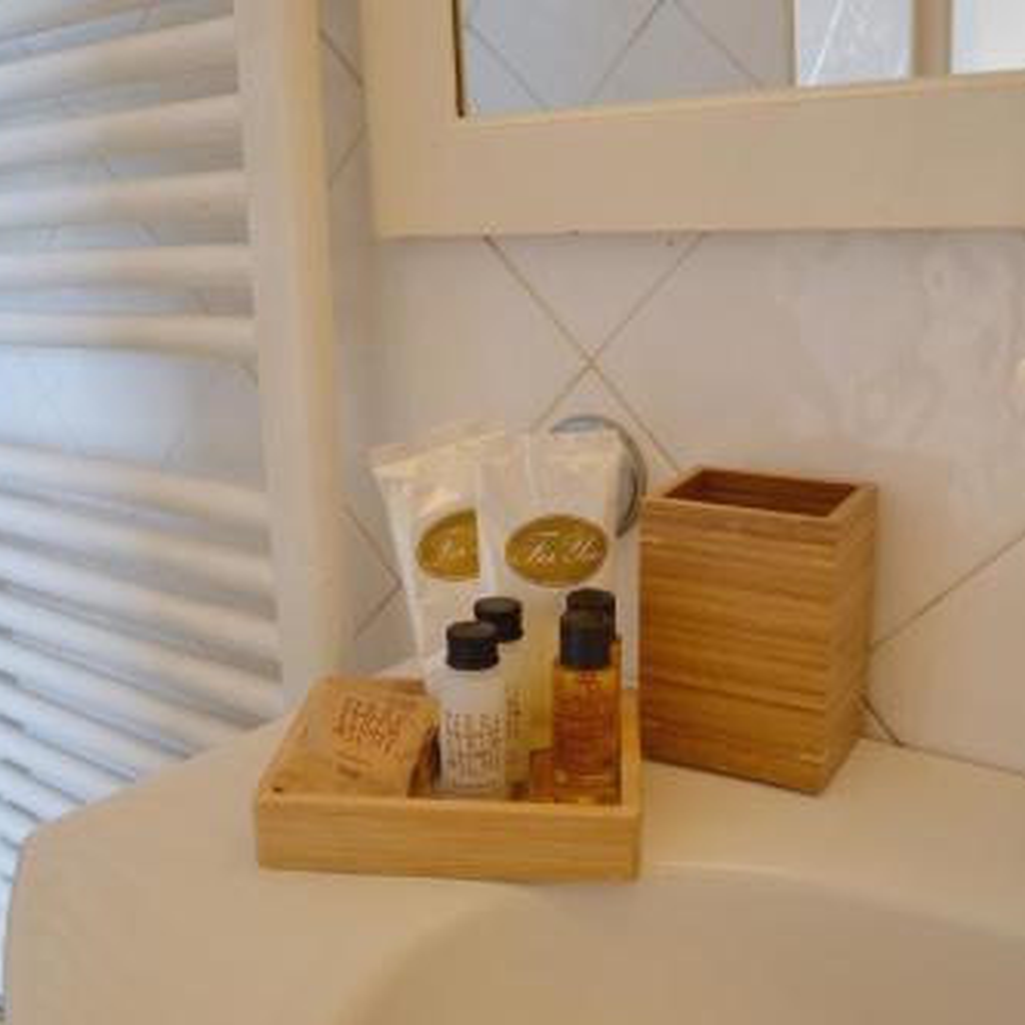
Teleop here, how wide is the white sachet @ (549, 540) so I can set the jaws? 5.4 centimeters
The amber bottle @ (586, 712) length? 7.3 centimeters
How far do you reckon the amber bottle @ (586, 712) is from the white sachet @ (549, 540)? 7.4 centimeters
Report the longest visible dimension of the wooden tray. 14.3 centimeters
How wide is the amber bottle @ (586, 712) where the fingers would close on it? 2.5 centimeters
